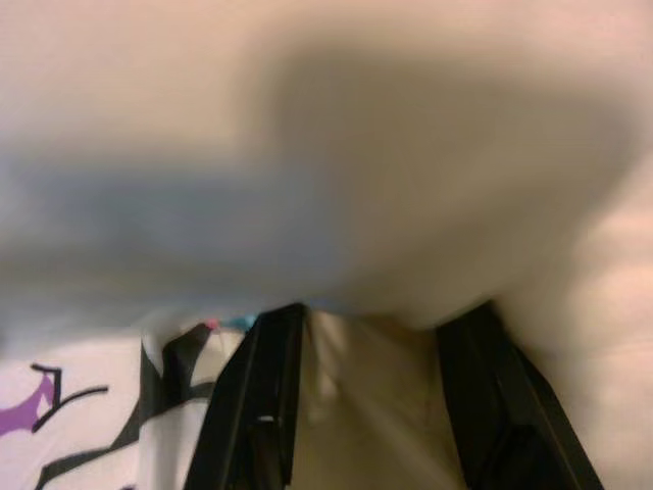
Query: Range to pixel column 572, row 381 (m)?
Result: 0.08 m, roughly.
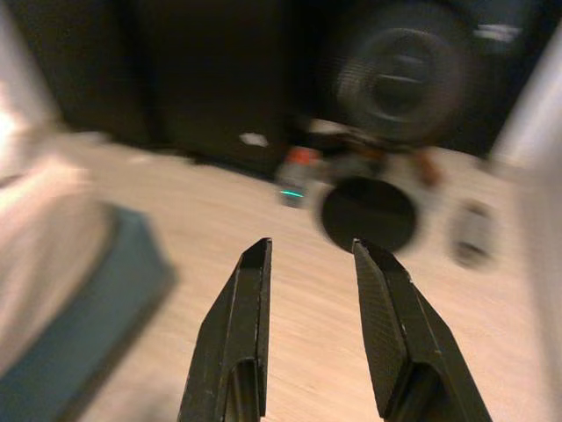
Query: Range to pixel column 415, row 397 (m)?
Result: 0.07 m, roughly.
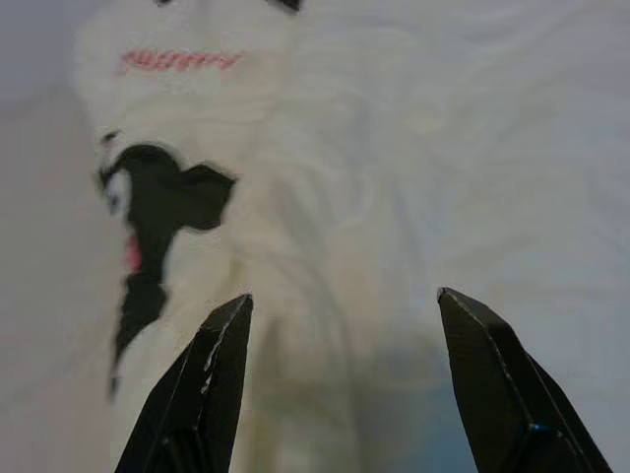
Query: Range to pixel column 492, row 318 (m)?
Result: 0.09 m, roughly.
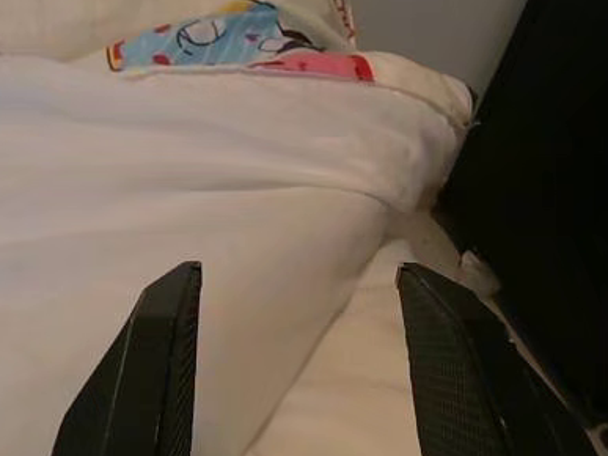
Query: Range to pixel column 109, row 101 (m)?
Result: 0.37 m, roughly.
